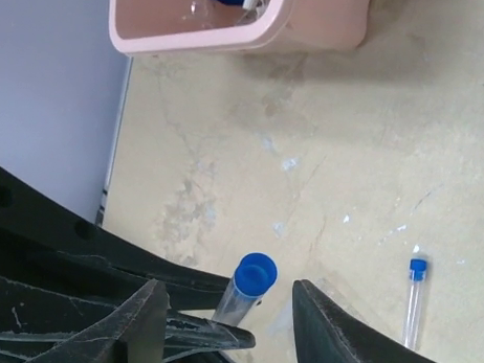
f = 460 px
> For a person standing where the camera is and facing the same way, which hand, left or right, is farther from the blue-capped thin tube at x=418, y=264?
left
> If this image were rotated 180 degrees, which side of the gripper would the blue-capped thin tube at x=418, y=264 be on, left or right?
left
